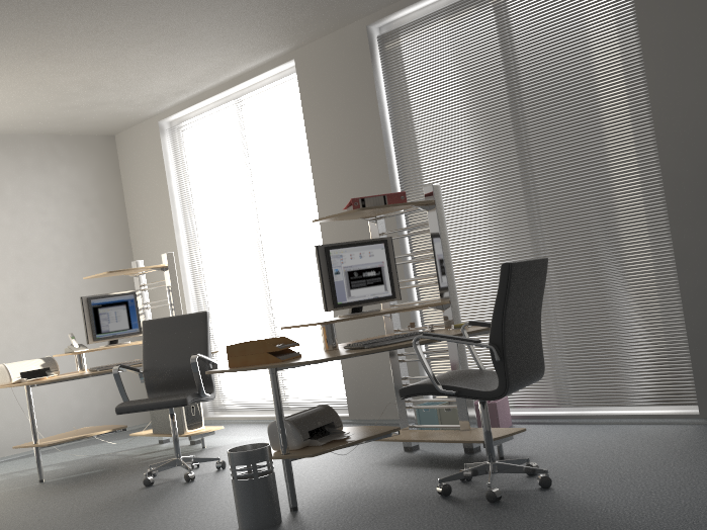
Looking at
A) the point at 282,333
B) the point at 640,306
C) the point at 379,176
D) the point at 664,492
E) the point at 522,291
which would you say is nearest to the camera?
the point at 664,492

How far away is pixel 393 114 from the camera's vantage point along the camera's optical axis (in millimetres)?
6588

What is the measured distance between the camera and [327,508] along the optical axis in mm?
4331

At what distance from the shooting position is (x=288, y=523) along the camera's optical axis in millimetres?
4138

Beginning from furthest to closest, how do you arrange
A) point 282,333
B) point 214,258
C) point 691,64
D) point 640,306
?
point 214,258, point 282,333, point 640,306, point 691,64

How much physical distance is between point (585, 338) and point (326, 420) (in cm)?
189

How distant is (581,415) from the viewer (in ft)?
18.5

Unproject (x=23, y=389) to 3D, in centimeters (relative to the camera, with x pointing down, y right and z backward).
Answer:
(115, -304, -808)

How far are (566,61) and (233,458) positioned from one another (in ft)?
10.5

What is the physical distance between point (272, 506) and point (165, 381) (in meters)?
2.10

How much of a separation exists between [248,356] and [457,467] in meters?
1.31

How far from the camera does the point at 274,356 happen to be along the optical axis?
14.5 ft

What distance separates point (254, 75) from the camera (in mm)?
7527

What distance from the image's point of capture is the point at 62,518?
4968 millimetres

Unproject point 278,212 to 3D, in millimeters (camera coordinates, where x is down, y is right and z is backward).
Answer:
(-441, -637, -7606)

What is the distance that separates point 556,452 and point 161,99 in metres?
4.88

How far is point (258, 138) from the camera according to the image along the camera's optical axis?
785cm

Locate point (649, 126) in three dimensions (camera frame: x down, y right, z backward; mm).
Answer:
(-787, 1688, -5266)

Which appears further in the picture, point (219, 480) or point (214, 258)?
point (214, 258)

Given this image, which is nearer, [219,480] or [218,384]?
[219,480]

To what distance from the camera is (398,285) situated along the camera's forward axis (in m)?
5.25

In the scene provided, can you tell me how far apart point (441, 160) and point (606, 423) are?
2.09 metres
